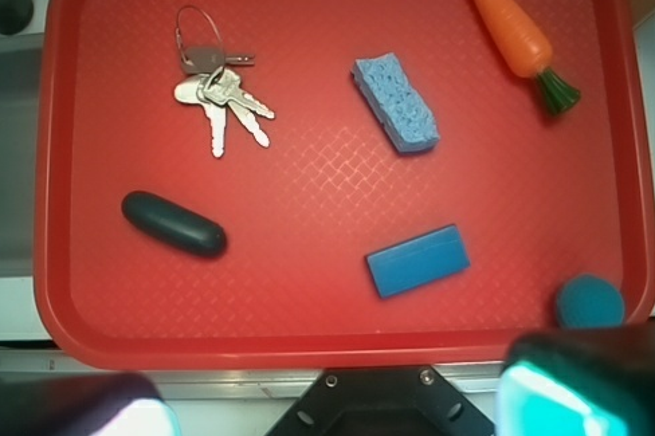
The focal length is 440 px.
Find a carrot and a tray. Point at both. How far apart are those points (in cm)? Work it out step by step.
Carrot: at (513, 22), depth ~ 29.1 cm
Tray: at (309, 278), depth ~ 29.2 cm
Offset in the image plane ~ 22.0 cm
Depth offset = 29.2 - 29.1 = 0.1 cm
Total distance = sqrt(offset in the image plane**2 + depth offset**2) = sqrt(22.0**2 + 0.1**2) = 22.0 cm
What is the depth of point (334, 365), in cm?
27.5
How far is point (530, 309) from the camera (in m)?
0.29
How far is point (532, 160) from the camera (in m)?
0.30
